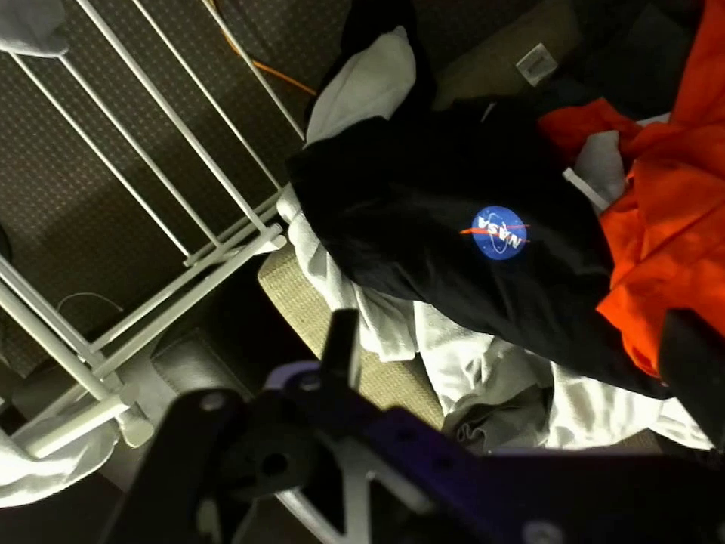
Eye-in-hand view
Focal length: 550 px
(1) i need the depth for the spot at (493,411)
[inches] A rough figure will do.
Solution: The spot at (493,411) is at a depth of 28 inches.
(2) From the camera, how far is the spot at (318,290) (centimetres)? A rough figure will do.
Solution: The z-distance from the camera to the spot at (318,290) is 75 centimetres.
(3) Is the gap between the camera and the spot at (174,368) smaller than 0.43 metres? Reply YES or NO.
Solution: NO
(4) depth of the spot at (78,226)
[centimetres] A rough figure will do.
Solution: Seen from the camera, the spot at (78,226) lies at a depth of 153 centimetres.
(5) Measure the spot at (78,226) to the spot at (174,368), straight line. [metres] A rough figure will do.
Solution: Between the spot at (78,226) and the spot at (174,368), the distance is 0.87 metres.
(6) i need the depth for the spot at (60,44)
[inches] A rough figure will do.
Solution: The camera sees the spot at (60,44) at a depth of 30 inches.
